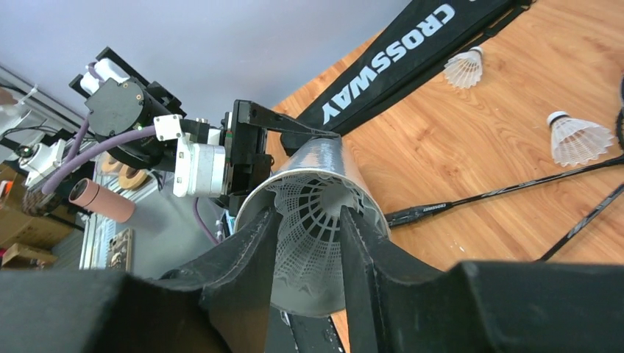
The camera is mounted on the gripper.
### how far is the tube @ (133, 135) in front of gripper along the direction its pointing
approx. 11.0 centimetres

### how far is the shuttlecock @ (581, 139) in front of gripper along the direction its pointing
approx. 20.6 centimetres

### Which way to the shuttlecock @ (581, 139) from the tool tip, left or right?
right

### Before grasping the tube @ (133, 135), does the gripper need to go left?
yes

